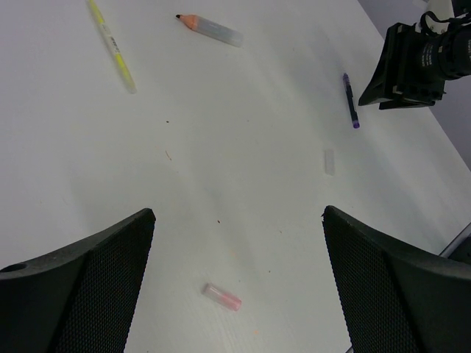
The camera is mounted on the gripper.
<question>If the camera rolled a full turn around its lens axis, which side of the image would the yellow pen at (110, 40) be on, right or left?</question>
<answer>Left</answer>
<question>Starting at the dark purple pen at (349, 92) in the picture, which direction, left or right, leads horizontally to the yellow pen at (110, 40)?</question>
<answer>Left</answer>
